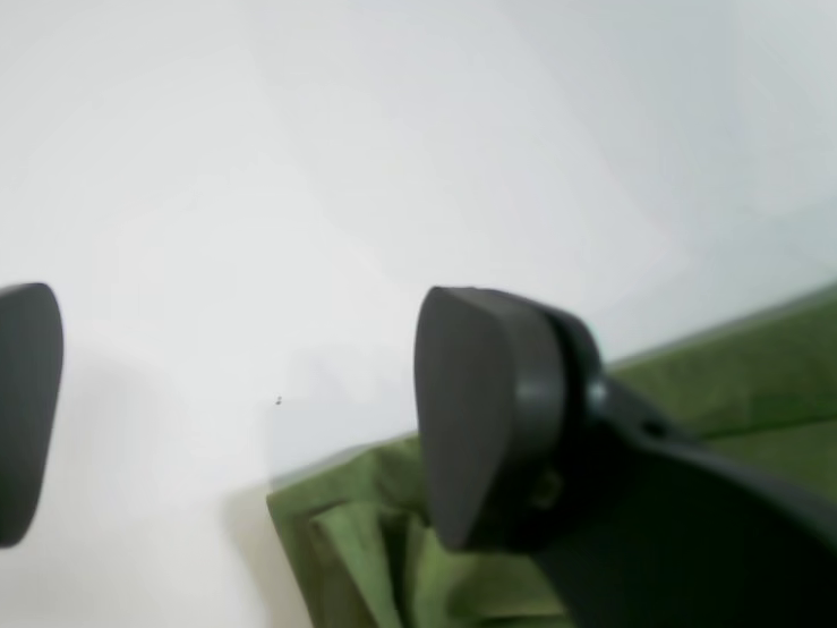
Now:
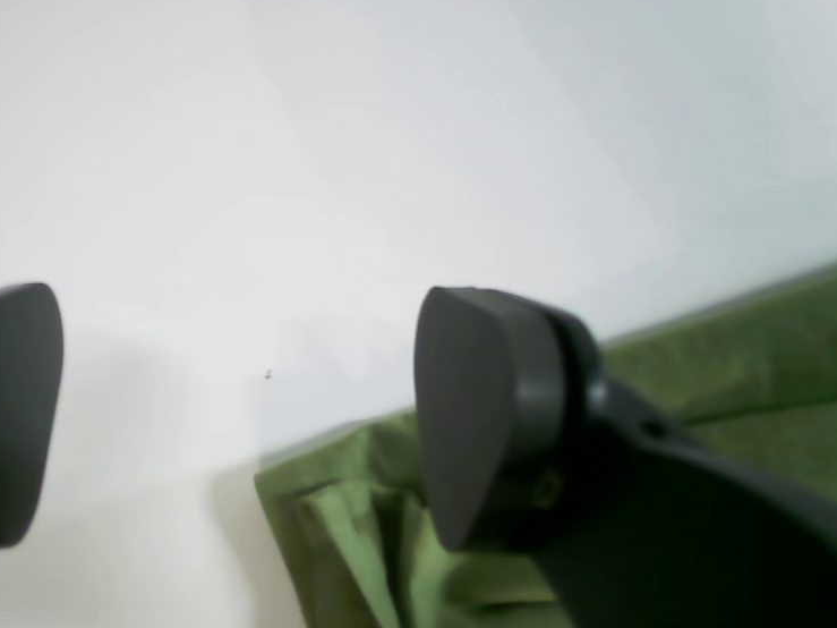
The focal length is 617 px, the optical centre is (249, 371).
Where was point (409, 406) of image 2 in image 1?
[411, 424]
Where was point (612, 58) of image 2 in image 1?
[597, 103]
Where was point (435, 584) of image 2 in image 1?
[439, 599]
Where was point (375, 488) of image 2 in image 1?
[381, 508]
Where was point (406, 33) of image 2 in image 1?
[404, 80]
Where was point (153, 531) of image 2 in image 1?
[166, 550]
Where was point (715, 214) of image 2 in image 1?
[696, 249]
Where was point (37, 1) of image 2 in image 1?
[58, 49]
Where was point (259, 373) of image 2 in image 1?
[268, 398]
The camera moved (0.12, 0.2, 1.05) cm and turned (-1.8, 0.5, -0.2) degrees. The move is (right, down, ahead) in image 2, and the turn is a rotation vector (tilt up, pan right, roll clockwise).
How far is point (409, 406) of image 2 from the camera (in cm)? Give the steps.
Match in image 1: (411, 424)
Lens distortion: small
Corrected for the turn = (411, 424) rotated by (1.8, -0.5, 0.2) degrees = (405, 405)
Disparity in x = 405 - 409 = -4 px, too small to triangulate
Depth ≈ 18.6 cm
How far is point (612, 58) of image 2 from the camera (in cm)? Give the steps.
Match in image 1: (597, 103)
Lens distortion: small
Corrected for the turn = (597, 103) rotated by (1.8, -0.5, 0.2) degrees = (596, 82)
Disparity in y = 82 - 58 = 24 px
Pixels from centre = 82 - 371 = -289 px
Depth = (focal length · move down - pixels from centre · move ahead) / disparity = (617 · 0.2 - (-289) · 1.05) / 24 = (123.4 - (-303.45)) / 24 = 426.85 / 24 = 17.8 cm
